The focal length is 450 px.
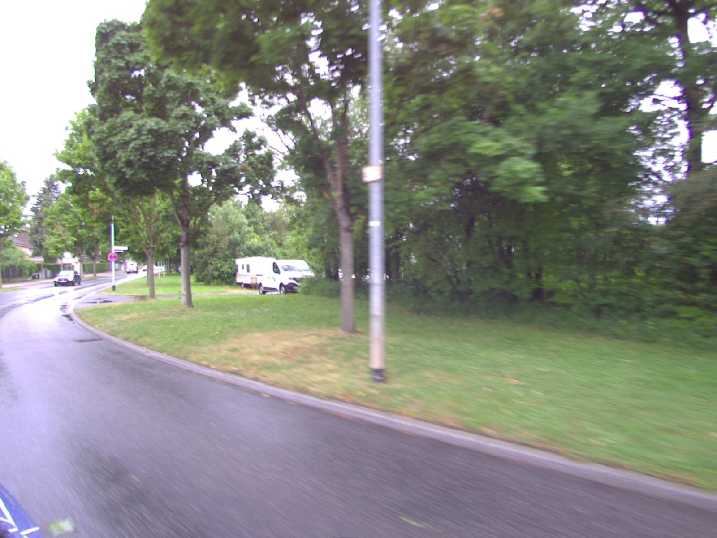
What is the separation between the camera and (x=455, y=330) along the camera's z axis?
9537mm

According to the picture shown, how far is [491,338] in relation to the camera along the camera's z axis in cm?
856

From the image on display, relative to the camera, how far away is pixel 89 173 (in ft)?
70.5

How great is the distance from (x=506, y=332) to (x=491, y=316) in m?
1.96

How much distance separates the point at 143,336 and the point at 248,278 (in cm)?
2475

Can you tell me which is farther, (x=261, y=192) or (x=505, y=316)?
(x=261, y=192)

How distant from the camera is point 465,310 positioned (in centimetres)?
1250

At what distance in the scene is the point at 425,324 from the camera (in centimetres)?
1034

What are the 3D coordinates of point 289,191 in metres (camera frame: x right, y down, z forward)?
(-2.56, -2.81, 16.51)

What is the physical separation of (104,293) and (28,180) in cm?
1386

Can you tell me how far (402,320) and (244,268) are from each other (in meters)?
26.8

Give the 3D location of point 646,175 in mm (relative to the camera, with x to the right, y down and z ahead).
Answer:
(5837, -1829, 9174)

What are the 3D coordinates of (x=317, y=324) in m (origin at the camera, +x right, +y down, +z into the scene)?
(-0.94, 1.24, 10.23)

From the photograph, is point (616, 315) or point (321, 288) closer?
point (616, 315)

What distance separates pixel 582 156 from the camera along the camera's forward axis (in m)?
9.46

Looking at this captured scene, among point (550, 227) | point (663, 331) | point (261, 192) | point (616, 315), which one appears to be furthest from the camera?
point (261, 192)

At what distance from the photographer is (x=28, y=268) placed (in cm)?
5413

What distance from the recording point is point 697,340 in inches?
310

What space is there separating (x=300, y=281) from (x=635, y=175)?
14529 millimetres

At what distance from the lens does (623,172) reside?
8.78 metres

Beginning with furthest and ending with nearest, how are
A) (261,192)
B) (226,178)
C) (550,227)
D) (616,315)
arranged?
(261,192) > (226,178) > (550,227) > (616,315)

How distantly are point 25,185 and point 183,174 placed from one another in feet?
91.2

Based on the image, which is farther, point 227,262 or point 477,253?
point 227,262
